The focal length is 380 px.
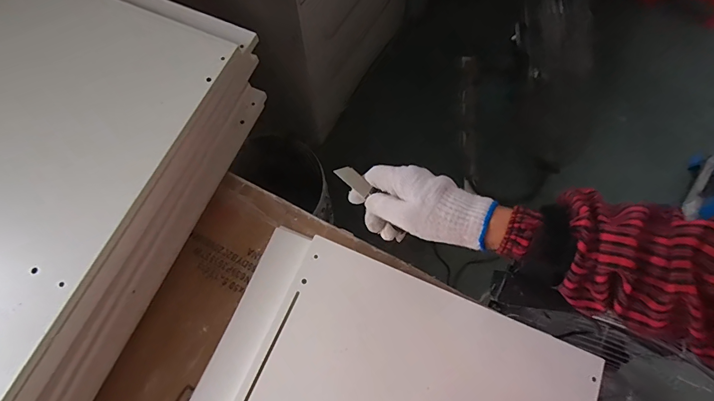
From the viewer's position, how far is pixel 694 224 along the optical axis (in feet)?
0.925

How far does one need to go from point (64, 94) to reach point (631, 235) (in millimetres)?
823

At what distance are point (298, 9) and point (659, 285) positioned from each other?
79.4cm

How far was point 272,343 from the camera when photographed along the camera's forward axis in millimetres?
430

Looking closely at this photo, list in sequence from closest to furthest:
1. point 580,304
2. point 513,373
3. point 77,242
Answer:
1. point 580,304
2. point 513,373
3. point 77,242

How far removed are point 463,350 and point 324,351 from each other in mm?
158

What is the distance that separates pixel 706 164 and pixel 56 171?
180.4 cm

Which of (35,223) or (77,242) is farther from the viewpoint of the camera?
(77,242)

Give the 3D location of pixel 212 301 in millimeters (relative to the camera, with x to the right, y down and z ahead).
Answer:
(-180, 126, 474)

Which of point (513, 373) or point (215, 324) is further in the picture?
point (215, 324)

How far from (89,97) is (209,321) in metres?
0.498

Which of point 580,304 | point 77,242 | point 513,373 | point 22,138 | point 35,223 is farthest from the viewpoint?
point 77,242

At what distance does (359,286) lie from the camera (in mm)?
450

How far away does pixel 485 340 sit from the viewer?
0.424 metres

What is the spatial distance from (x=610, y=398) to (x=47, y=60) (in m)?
1.345

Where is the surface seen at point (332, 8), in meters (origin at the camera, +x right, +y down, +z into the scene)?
(-0.064, -0.502, 0.988)

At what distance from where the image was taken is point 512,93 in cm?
115.5

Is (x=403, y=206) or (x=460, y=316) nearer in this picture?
(x=403, y=206)

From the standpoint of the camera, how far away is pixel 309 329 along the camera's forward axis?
1.427ft

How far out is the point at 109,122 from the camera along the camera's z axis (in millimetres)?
711

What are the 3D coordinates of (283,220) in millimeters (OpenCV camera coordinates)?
(-98, 27, 503)

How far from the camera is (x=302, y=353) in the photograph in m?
0.427

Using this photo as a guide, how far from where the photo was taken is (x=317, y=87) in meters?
1.066
